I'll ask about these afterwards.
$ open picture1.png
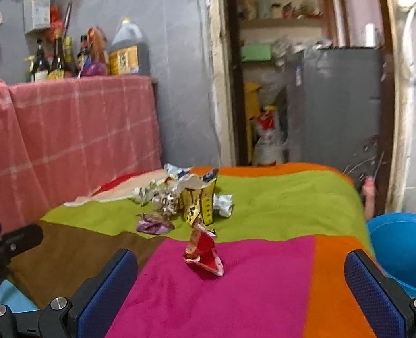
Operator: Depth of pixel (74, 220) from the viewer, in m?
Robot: That's 0.337 metres.
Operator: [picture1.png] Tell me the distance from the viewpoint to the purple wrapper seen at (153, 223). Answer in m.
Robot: Looks like 0.313 metres.
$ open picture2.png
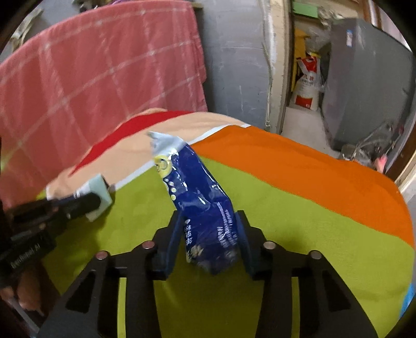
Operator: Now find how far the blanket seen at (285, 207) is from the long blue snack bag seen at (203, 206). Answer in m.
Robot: It comes to 0.066 metres.
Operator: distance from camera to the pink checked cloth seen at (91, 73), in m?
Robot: 0.171 metres, roughly.
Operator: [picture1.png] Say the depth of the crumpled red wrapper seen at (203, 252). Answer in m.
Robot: It's about 0.236 metres away.
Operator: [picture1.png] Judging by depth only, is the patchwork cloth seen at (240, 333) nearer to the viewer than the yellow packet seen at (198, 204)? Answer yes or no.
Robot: Yes.
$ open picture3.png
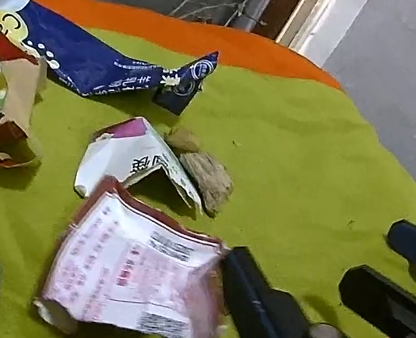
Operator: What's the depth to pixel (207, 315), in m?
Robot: Looks like 0.111 metres.
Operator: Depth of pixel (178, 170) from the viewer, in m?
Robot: Pixel (178, 170) sits about 0.169 metres away.
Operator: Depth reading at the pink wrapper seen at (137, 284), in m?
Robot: The depth is 0.109 metres.
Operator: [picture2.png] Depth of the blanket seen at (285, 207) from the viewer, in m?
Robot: It's 0.114 metres away.
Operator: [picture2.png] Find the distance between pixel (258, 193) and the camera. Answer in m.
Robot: It's about 0.126 metres away.
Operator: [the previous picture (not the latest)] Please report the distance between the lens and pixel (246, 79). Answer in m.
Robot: 0.448 metres from the camera.
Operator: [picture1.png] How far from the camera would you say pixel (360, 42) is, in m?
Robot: Roughly 1.317 metres from the viewpoint.
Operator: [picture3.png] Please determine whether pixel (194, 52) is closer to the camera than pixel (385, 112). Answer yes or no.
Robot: Yes.
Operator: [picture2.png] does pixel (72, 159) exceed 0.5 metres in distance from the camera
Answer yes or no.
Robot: No.
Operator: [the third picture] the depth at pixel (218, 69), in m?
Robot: It's roughly 0.271 metres from the lens.
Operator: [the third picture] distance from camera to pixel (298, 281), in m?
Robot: Approximately 0.175 metres.
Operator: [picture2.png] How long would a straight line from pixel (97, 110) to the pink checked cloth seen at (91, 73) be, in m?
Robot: Best guess: 0.072 metres.
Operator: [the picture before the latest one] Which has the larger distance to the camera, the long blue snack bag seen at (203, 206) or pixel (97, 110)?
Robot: Pixel (97, 110) is the more distant one.
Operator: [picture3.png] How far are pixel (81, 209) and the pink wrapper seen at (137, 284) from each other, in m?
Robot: Roughly 0.033 metres in a straight line.
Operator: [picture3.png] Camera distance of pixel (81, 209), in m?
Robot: Roughly 0.123 metres.
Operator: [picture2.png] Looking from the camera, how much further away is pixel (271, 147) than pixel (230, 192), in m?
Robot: Close to 0.029 metres.
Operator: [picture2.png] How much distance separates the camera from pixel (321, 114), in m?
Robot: Its depth is about 1.014 metres.
